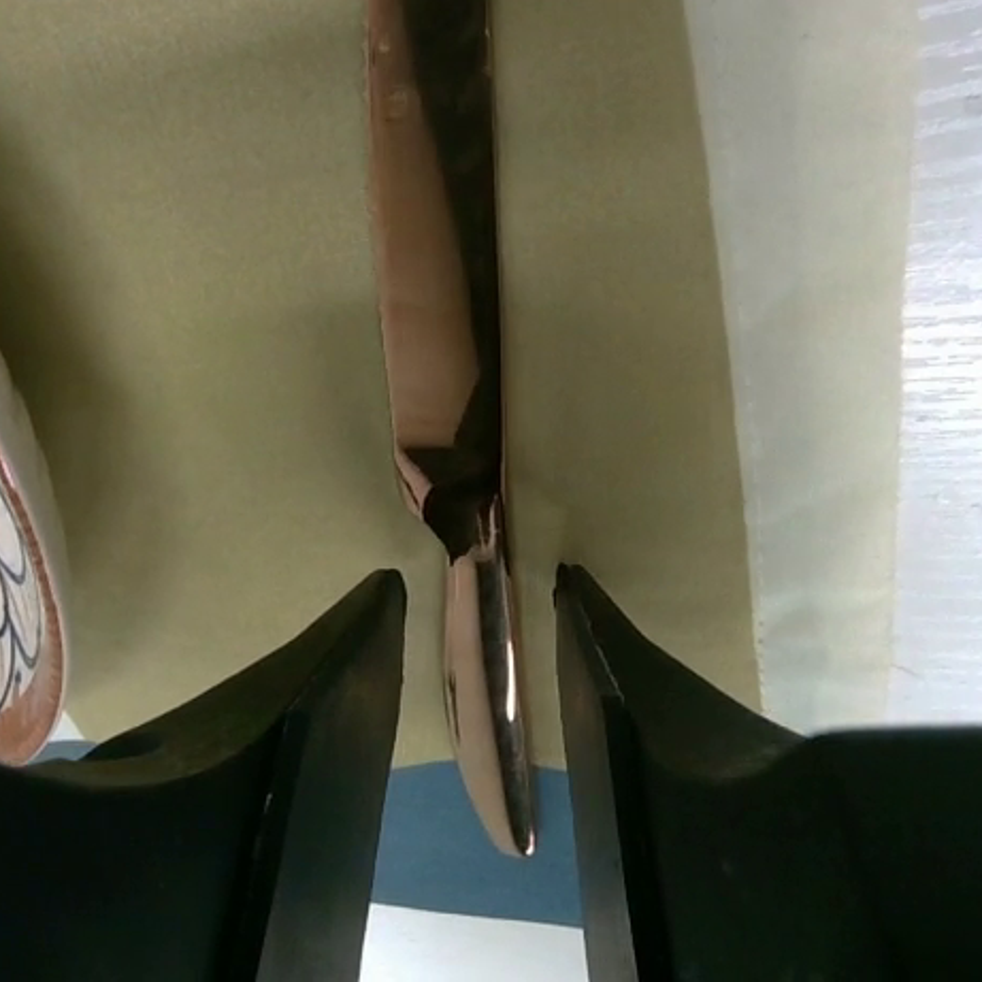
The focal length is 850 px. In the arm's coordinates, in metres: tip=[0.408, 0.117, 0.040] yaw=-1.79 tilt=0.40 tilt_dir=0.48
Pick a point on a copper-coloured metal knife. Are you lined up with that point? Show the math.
Copper-coloured metal knife: at (431, 107)
Where the gripper would land: (484, 573)
Error right in the picture ≈ -0.005 m
Error up in the picture ≈ 0.078 m
Picture right, in the arm's axes = (cos(yaw), sin(yaw)) = (cos(-1.79), sin(-1.79)) = (-0.217, -0.976)
Picture up, in the arm's axes = (-sin(yaw), cos(yaw)) = (0.976, -0.217)
Move = error right × picture right + error up × picture up = -0.005 × (-0.217, -0.976) + 0.078 × (0.976, -0.217) = (0.077, -0.012) m
New position = tip + move = (0.408, 0.117) + (0.077, -0.012) = (0.485, 0.105) m
Distance to move = √(0.077² + (-0.012)²) = 0.078 m
Lined up (within 0.02 m)? 0.078 ≥ 0.02, so no
